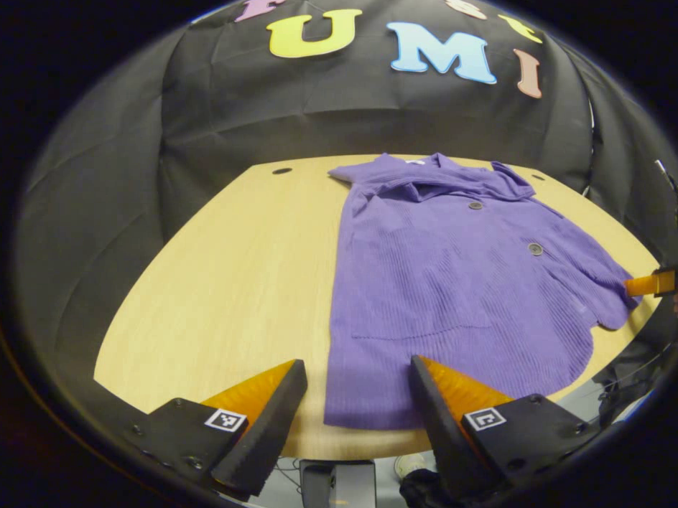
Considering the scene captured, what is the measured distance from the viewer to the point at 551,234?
261 millimetres

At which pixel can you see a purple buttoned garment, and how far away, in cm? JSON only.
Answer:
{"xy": [444, 283], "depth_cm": 22.1}

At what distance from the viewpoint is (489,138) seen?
0.646m

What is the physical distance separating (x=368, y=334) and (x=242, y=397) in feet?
0.398

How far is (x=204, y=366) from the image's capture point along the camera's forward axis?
0.166 m

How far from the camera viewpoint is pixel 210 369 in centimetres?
16.3

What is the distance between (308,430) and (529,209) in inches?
20.17

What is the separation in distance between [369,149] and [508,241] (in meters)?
0.659

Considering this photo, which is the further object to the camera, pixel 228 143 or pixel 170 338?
pixel 228 143

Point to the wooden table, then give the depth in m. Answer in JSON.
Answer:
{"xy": [222, 283], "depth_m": 0.258}

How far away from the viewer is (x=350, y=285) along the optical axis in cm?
23.5

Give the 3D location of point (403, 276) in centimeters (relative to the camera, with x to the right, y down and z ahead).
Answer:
(6.9, 2.7, 23.8)

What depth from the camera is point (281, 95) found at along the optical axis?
2.020 feet

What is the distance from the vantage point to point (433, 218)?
33.3 centimetres

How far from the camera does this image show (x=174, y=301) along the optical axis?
23.6 centimetres

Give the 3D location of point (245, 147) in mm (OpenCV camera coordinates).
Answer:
(-378, -477, 765)

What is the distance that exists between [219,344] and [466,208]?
0.424 m

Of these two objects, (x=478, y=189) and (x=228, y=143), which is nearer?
(x=478, y=189)

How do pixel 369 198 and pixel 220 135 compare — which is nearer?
pixel 369 198
